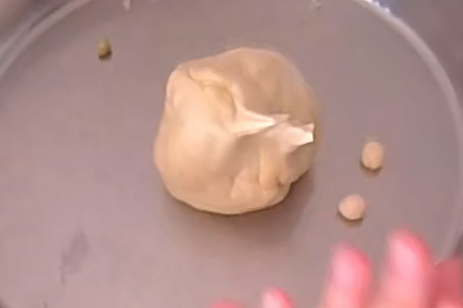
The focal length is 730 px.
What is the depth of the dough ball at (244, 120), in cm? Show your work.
Edge pixels: (237, 47), (236, 214)
Physical span ≈ 9.5 cm
Span in pixels = √((237 - 236)² + (214 - 47)²) = 167 px
Distance from the camera = focal length · physical span / span in pixels = 730 · 9.5 / 167 = 41.5 cm
